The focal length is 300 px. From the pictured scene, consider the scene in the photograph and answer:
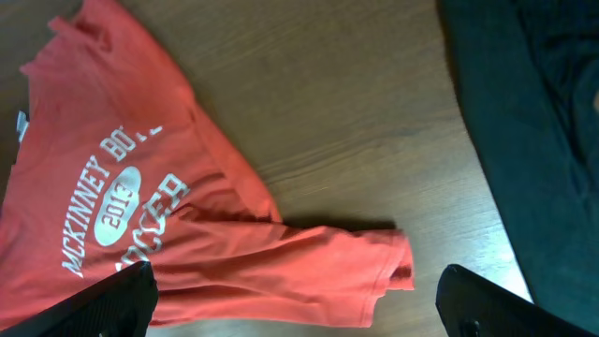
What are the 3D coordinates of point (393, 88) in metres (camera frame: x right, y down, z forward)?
(0.122, -0.100, 0.382)

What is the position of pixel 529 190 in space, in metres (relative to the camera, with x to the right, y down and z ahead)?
(0.280, 0.028, 0.362)

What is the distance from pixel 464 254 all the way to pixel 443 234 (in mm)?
38

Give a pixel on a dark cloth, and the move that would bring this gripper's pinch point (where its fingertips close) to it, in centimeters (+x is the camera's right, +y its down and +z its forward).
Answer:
(533, 123), offset (27.8, -8.7, 25.8)

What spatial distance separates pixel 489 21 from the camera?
0.35 meters

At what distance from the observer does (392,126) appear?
0.39m

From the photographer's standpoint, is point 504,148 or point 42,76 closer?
point 504,148

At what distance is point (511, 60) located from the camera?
0.35 meters

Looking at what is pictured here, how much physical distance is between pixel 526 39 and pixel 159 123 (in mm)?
474

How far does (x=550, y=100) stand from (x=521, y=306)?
38.9 cm

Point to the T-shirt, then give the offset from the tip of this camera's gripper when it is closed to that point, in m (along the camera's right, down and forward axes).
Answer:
(141, 188), offset (-0.227, -0.004, 0.347)

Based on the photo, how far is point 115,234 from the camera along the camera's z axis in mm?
456

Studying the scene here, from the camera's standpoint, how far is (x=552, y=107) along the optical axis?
1.144 ft

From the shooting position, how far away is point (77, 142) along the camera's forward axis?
0.45 meters

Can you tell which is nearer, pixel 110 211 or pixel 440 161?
pixel 440 161

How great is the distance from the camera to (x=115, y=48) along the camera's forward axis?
42.9cm

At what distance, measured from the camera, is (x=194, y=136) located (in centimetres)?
42.5

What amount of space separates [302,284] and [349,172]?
159 mm
